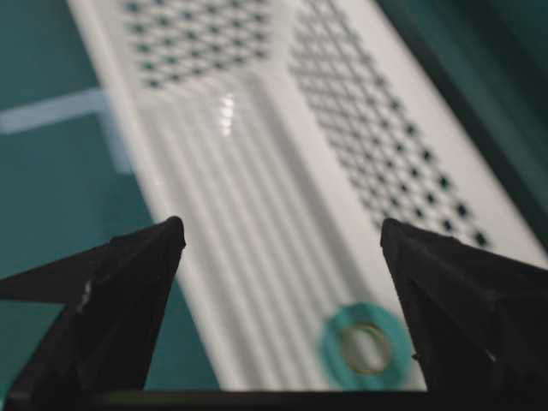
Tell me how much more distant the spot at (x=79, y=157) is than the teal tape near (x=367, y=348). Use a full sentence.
The depth gap between the teal tape near (x=367, y=348) and the farther spot at (x=79, y=157) is 4.9 centimeters.
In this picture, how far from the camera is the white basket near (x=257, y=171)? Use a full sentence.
The white basket near (x=257, y=171) appears at a camera distance of 37.3 centimeters.
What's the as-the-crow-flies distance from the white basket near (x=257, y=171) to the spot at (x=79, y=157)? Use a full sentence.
The white basket near (x=257, y=171) and the spot at (x=79, y=157) are 12.0 centimeters apart.
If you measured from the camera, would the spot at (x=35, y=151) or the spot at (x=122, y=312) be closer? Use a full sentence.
Of the spot at (x=35, y=151) and the spot at (x=122, y=312), the lower depth value goes to the spot at (x=122, y=312).
